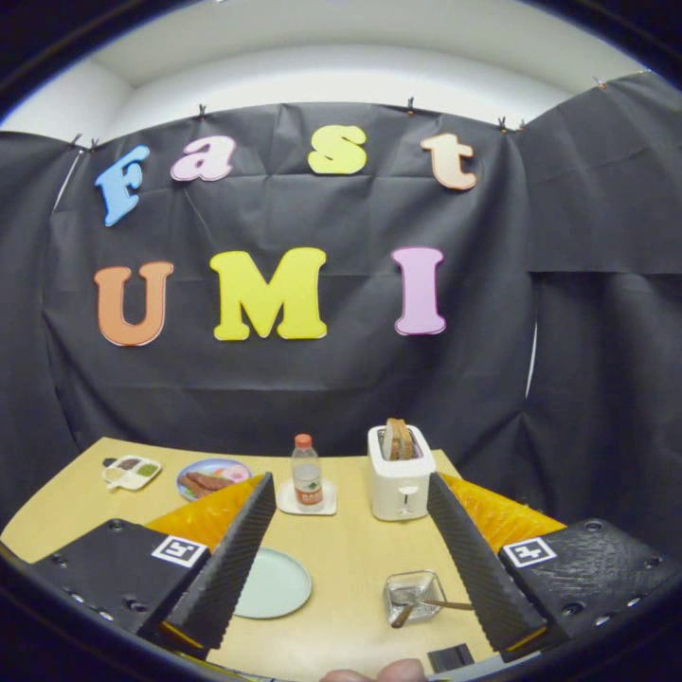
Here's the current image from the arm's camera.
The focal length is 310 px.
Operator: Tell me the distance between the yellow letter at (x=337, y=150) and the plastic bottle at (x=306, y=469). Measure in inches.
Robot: 42.9 in
